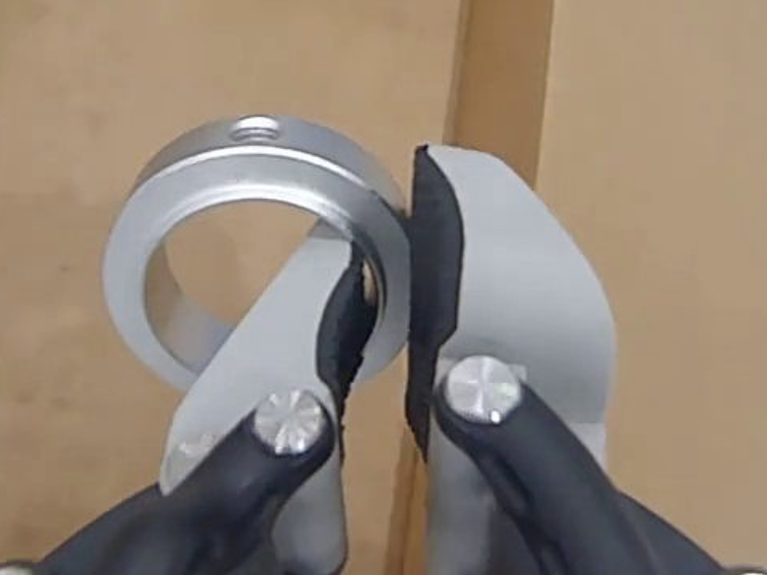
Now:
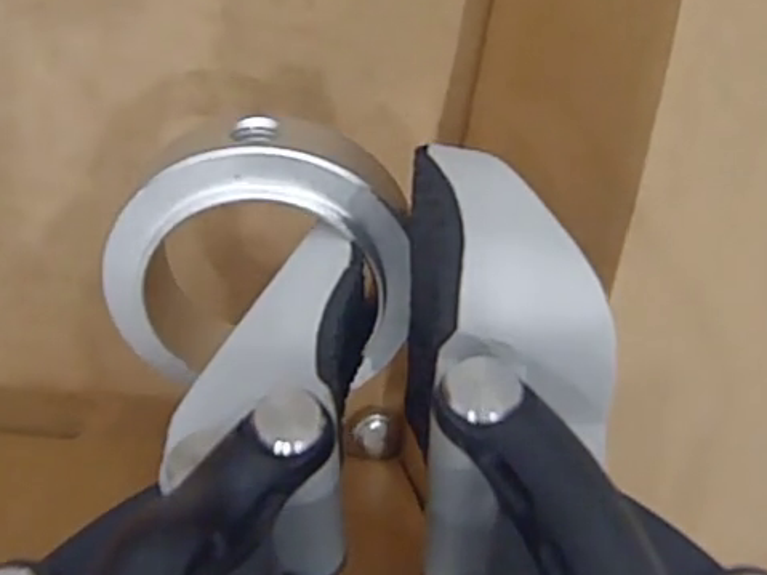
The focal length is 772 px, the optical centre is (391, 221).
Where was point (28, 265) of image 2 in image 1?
hidden
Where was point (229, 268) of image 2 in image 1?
hidden
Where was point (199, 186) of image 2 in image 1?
moved
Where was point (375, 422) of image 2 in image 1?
out of view
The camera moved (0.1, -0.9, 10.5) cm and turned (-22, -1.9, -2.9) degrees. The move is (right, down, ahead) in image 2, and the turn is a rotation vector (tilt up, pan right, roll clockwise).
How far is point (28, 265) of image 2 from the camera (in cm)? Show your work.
Match in image 1: hidden, so can't triangulate
Estimated depth ≈ 15.6 cm
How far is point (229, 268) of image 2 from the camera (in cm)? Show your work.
Match in image 1: hidden, so can't triangulate
Estimated depth ≈ 16.5 cm
